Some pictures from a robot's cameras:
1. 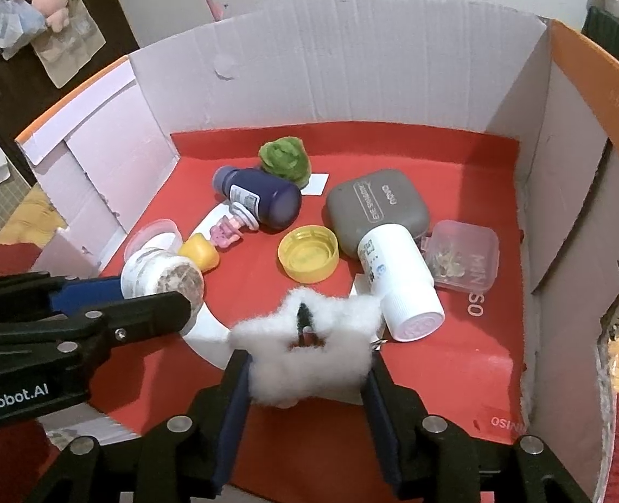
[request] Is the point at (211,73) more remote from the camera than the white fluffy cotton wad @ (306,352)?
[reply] yes
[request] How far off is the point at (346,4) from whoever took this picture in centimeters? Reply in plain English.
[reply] I'd say 14.3 centimeters.
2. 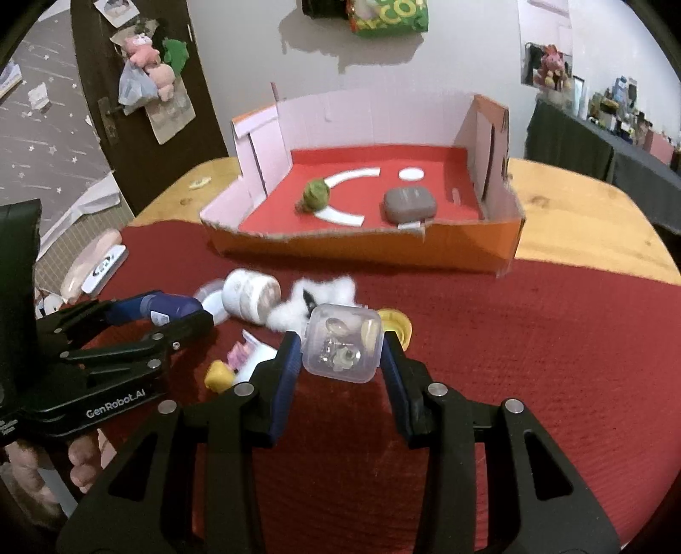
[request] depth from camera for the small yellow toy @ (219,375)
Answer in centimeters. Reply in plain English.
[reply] About 14.1 centimeters from the camera.
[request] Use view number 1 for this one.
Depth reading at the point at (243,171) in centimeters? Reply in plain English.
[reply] Close to 18.9 centimeters.
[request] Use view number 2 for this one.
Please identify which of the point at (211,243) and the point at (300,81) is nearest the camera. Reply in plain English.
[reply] The point at (211,243) is closest.
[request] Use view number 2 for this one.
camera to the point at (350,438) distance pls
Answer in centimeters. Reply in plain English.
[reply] About 12.0 centimeters from the camera.
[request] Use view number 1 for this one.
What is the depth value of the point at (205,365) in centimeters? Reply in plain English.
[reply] It's roughly 14.3 centimeters from the lens.
